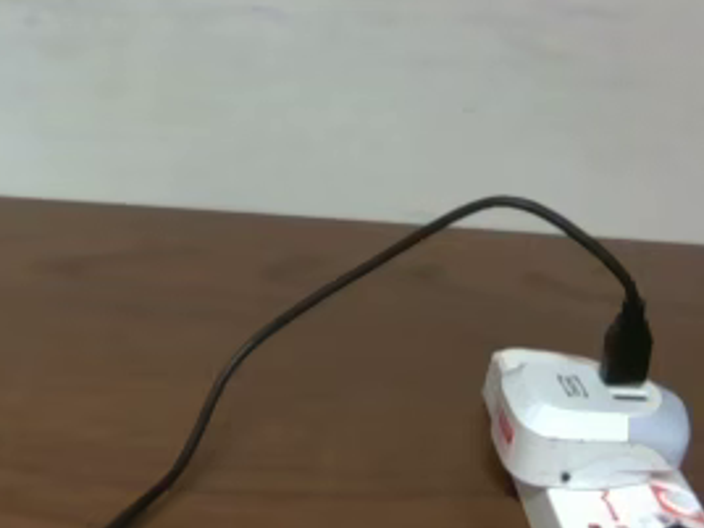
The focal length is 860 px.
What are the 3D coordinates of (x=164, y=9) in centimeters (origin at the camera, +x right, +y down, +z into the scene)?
(-12.4, -16.6, 55.8)

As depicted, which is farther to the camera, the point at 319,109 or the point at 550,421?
the point at 319,109

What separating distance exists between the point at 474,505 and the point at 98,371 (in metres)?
0.195

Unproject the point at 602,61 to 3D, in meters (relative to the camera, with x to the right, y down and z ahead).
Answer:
(0.158, -0.129, 0.598)

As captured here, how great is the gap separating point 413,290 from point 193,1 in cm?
23.5

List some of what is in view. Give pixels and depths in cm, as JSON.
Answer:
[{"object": "pale wall", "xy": [156, 19], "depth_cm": 56.1}]

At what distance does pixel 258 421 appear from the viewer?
402mm

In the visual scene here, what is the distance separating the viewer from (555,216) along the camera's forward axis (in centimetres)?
64.3

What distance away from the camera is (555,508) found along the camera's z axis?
0.338 metres

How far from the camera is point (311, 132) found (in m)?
0.603

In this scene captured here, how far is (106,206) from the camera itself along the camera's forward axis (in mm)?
613

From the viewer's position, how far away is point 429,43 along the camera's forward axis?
58.3cm

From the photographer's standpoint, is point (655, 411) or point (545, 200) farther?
point (545, 200)

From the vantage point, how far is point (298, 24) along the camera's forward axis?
57.0cm

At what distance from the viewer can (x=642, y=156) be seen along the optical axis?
0.629m

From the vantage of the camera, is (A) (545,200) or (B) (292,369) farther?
(A) (545,200)

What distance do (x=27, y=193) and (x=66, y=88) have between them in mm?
87

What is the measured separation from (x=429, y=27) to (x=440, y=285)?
0.168 metres
